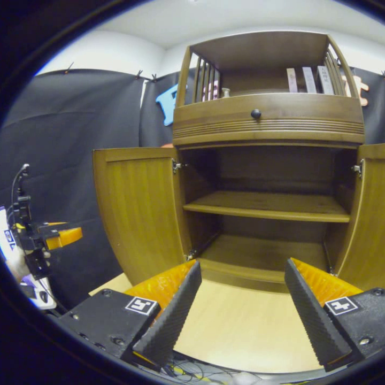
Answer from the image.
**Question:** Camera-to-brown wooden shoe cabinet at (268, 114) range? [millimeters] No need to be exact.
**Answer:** 365 mm.

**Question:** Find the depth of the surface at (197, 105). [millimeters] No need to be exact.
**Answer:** 467 mm.

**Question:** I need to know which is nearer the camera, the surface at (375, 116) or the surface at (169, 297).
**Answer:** The surface at (169, 297).

